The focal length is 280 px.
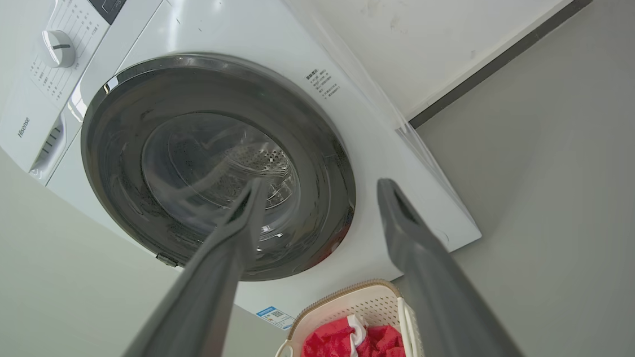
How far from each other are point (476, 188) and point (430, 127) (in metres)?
0.374

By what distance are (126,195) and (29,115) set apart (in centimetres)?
21.7

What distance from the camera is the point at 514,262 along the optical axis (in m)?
0.545

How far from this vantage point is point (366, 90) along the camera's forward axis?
0.462 meters

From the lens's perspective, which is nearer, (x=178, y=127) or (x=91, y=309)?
(x=178, y=127)

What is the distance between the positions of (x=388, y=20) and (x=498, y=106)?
44.5cm

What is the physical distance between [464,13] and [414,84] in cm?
26.3

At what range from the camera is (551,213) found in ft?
1.804

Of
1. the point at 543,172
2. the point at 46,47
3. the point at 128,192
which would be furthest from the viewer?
the point at 543,172

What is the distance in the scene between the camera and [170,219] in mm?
587

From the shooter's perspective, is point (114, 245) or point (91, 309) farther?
point (114, 245)

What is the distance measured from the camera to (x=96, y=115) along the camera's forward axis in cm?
41.5

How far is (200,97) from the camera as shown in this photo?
403 millimetres

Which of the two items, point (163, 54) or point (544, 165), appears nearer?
point (163, 54)

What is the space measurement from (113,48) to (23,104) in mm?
234

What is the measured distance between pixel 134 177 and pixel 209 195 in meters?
0.146

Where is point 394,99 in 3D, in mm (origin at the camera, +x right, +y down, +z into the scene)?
(288, -298, 1036)

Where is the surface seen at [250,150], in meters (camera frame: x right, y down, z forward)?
(-0.130, -0.055, 0.530)

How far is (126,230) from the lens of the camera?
565mm

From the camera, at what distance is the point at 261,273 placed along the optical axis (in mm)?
621

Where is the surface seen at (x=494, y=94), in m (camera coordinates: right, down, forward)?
(0.577, -0.276, 0.894)

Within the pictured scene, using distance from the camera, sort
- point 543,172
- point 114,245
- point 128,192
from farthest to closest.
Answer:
point 114,245
point 543,172
point 128,192

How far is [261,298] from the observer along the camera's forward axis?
2.429ft
